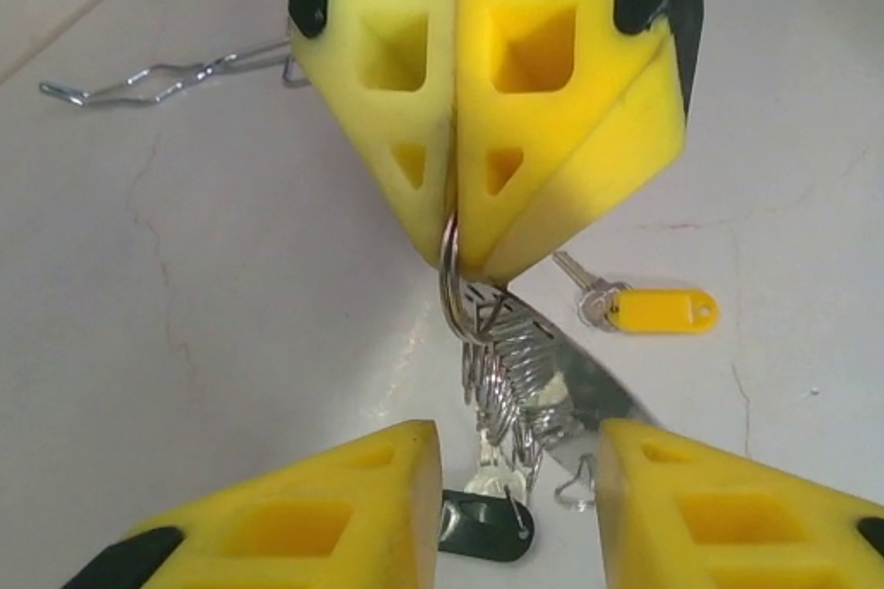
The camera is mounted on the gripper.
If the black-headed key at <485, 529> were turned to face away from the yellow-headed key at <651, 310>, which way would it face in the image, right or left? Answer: Left
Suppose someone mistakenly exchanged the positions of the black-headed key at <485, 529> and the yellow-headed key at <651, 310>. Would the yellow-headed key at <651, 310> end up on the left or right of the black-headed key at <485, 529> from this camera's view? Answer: Left
